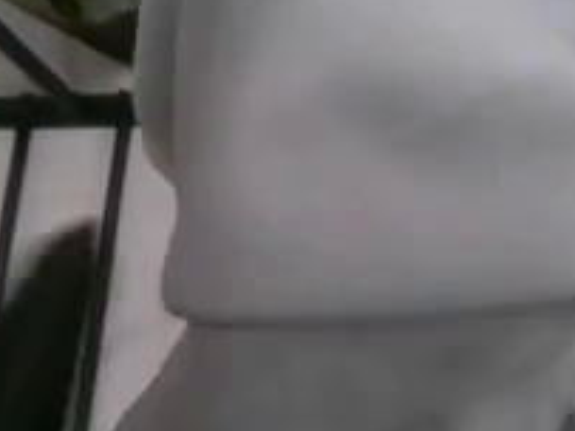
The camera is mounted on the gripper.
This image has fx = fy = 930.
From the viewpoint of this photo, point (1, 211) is 1.2 metres away.
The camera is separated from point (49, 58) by 1.2 metres.
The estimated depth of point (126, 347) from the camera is 1.1 metres.
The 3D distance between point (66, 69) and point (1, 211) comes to 0.2 metres.
